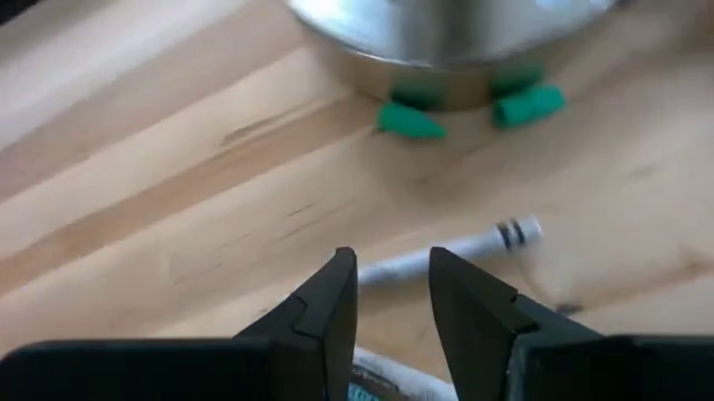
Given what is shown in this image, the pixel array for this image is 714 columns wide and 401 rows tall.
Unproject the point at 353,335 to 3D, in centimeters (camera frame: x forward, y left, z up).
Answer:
(8.9, 0.3, -3.4)

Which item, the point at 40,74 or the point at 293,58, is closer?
the point at 293,58

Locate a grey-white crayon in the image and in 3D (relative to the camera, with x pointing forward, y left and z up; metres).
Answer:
(484, 243), at (0.124, -0.041, -0.015)

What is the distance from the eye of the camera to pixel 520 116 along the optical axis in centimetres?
12.4

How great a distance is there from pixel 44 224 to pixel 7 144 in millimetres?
52

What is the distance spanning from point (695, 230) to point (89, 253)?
0.24 meters

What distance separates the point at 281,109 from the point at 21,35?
0.535 ft

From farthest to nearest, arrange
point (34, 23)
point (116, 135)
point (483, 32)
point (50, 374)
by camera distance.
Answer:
point (34, 23)
point (116, 135)
point (483, 32)
point (50, 374)

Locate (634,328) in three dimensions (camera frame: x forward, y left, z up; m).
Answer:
(0.113, -0.086, -0.041)

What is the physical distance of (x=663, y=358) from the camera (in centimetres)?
3.4

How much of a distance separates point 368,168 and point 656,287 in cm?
10.3

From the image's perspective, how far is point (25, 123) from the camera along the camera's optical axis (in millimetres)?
184

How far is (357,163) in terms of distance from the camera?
0.14 meters

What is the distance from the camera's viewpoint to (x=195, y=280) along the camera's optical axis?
5.94 inches

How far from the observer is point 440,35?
0.11m

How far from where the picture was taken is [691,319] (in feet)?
0.36

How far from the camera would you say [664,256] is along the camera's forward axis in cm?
11.4
